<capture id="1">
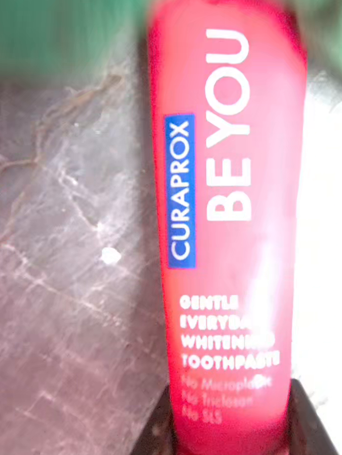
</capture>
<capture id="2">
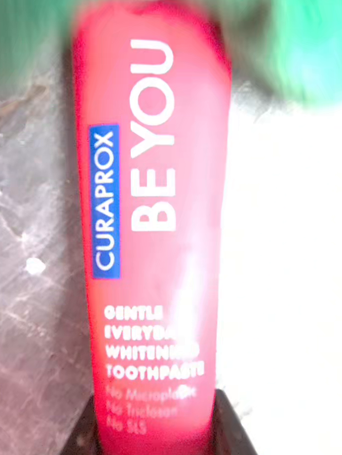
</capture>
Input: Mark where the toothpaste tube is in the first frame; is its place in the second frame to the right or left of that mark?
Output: Left.
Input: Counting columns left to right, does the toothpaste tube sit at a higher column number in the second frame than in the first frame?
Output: No.
